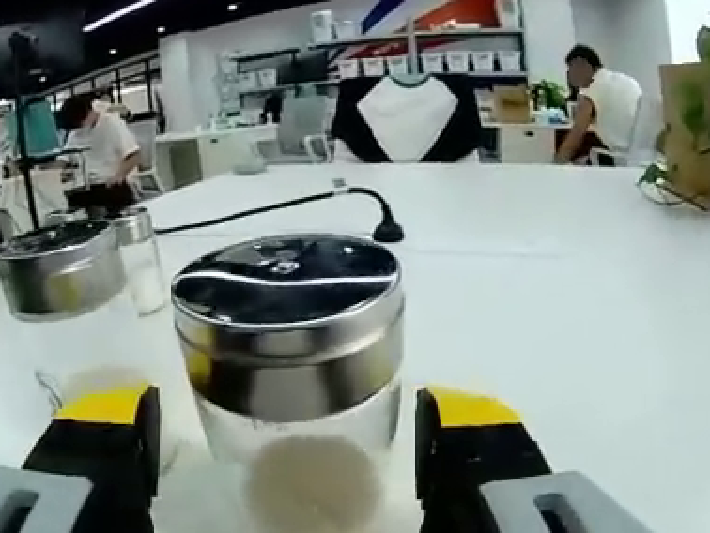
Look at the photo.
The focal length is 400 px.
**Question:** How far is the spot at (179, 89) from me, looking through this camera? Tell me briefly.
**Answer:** From the viewpoint of this photo, the spot at (179, 89) is 504.2 centimeters away.

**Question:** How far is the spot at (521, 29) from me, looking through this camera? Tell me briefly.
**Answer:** From the viewpoint of this photo, the spot at (521, 29) is 385.2 centimeters away.

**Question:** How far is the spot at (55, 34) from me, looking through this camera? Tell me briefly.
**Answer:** From the viewpoint of this photo, the spot at (55, 34) is 124.4 centimeters away.

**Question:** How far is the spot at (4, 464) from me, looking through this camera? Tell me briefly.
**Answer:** From the viewpoint of this photo, the spot at (4, 464) is 13.2 centimeters away.

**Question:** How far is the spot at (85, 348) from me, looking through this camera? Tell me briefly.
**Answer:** From the viewpoint of this photo, the spot at (85, 348) is 11.7 centimeters away.

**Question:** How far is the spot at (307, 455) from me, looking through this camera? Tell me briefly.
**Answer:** From the viewpoint of this photo, the spot at (307, 455) is 7.9 centimeters away.

